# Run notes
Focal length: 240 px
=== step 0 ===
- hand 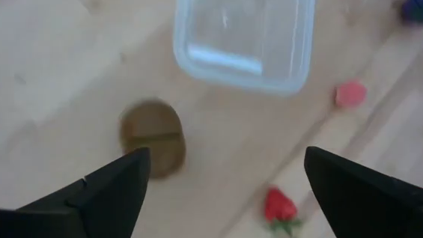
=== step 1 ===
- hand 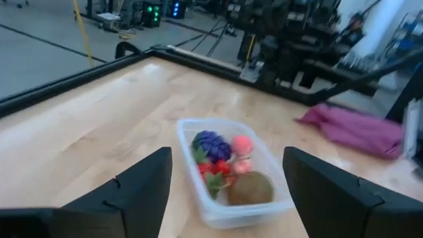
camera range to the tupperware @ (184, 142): 0.315 m
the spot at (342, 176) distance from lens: 0.075 m
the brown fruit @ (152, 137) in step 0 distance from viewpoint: 0.181 m
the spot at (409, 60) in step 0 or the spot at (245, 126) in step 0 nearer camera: the spot at (245, 126) in step 0
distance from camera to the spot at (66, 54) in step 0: 0.208 m
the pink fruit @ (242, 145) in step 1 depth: 0.351 m
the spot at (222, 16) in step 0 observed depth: 0.254 m
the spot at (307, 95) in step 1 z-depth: 0.710 m
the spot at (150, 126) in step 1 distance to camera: 0.421 m
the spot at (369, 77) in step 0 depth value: 0.306 m
